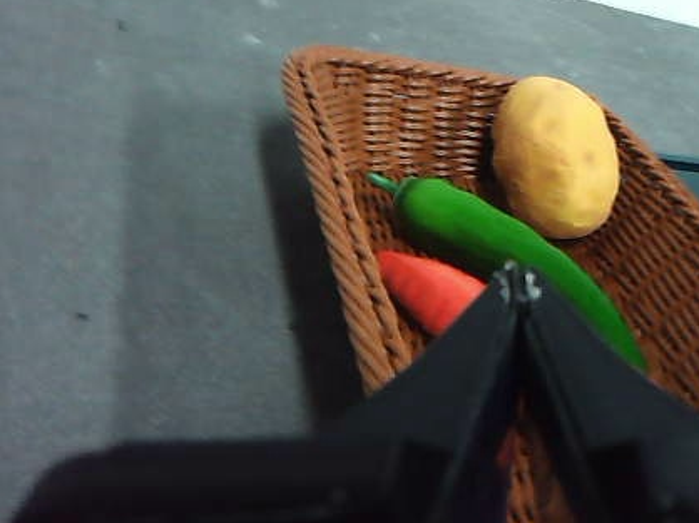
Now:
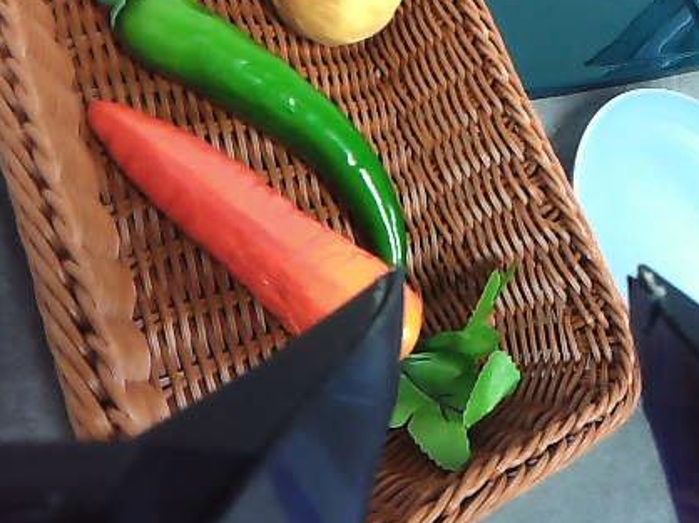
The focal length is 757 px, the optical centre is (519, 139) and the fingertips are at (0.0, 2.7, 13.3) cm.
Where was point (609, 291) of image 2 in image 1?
out of view
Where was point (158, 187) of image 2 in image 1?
[426, 305]
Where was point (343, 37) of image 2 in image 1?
[570, 219]
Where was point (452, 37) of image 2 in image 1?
[666, 223]
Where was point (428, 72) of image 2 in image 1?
[648, 258]
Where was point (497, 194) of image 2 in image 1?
out of view
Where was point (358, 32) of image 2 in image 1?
[583, 215]
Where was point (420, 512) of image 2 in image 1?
out of view
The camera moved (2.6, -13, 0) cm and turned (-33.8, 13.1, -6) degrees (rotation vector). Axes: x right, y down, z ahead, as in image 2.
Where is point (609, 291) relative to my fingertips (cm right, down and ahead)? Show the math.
Same point in image 1: out of view, so can't triangulate
Depth ≈ 30.9 cm
Right of the camera = (x − centre x) × depth / focal length = (609 − 519) × 30.9 / 757 = 3.7 cm
Down from the camera = (y − centre y) × depth / focal length = (291 − 139) × 30.9 / 757 = 6.2 cm
Offset = (right, down, depth) − fingertips = (3.7, 6.2, 30.9) − (0.0, 2.7, 13.3) = (3.7, 3.5, 17.6) cm
Between the fingers? no
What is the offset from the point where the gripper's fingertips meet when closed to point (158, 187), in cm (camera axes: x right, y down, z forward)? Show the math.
Same point in image 1: (426, 305)
Lens distortion: small
Corrected for the turn = (426, 305) rotated by (33.8, -13.1, 6) degrees = (233, -186)
Disparity in y = -186 − 187 = -373 px
Pixels from centre = -186 − 139 = -325 px
Depth = (focal length × move down − pixels from centre × move ahead) / disparity = (757 × (-13) − (-325) × 0) / (-373) = (-9841 − 0) / (-373) = -9841 / (-373) = 26.4 cm
Right of the camera = (x − centre x) × depth / focal length = (158 − 519) × 26.4 / 757 = -12.6 cm
Down from the camera = (y − centre y) × depth / focal length = (187 − 139) × 26.4 / 757 = 1.7 cm
Offset = (right, down, depth) − fingertips = (-12.6, 1.7, 26.4) − (0.0, 2.7, 13.3) = (-12.6, -1.0, 13.1) cm
Between the fingers? no
